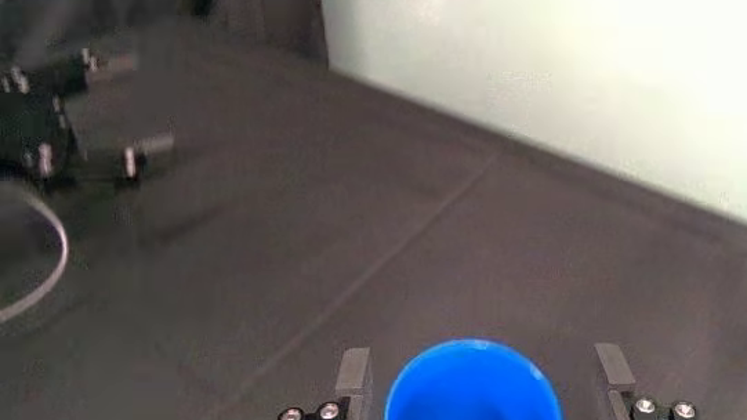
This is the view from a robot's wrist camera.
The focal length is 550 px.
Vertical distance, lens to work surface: 29.0 cm.
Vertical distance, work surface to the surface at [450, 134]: 0.0 cm.
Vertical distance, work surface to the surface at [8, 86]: 13.6 cm.
